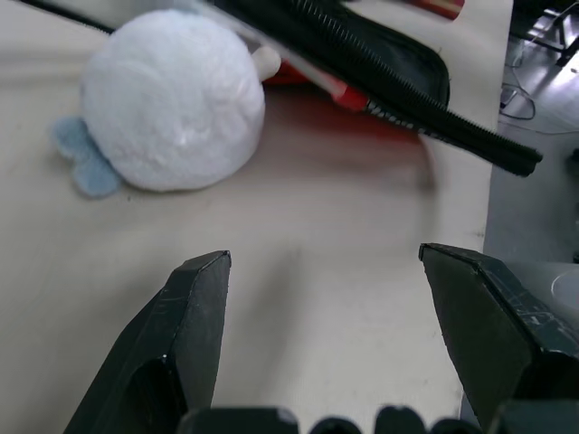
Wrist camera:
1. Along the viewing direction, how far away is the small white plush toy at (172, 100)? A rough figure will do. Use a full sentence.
The distance from the camera to the small white plush toy at (172, 100) is 14 centimetres.
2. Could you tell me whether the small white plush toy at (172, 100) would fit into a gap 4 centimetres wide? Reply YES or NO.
NO
